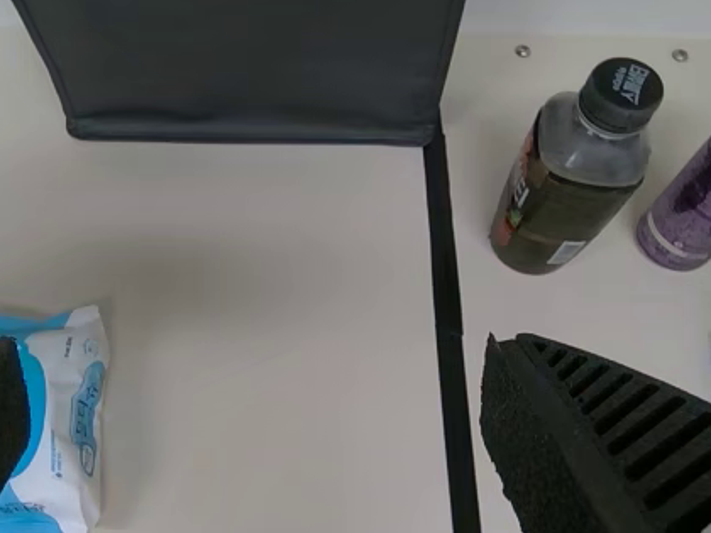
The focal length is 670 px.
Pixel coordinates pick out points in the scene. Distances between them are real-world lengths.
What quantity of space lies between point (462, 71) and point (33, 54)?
1.230 feet

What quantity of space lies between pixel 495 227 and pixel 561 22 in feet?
0.782

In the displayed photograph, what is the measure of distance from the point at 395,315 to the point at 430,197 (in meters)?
0.107

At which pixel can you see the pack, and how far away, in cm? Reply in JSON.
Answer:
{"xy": [77, 434], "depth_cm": 38.6}

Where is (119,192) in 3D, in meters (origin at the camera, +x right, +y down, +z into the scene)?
(-0.184, -0.058, 0.510)

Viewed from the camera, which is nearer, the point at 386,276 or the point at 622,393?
the point at 622,393

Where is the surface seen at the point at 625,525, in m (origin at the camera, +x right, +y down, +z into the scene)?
(0.029, 0.028, 0.071)

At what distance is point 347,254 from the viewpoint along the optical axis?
501 millimetres

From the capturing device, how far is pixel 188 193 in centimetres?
51.5

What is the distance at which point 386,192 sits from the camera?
531 mm

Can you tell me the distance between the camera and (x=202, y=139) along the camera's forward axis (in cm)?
53.0

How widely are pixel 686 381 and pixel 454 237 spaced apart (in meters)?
0.190

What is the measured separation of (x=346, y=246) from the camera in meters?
0.504

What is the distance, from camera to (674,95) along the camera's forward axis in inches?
23.80

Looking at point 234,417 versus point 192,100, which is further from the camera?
point 192,100

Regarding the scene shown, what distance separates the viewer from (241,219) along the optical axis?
0.508 m

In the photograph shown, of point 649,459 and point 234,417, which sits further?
point 234,417

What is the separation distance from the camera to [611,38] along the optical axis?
2.075ft
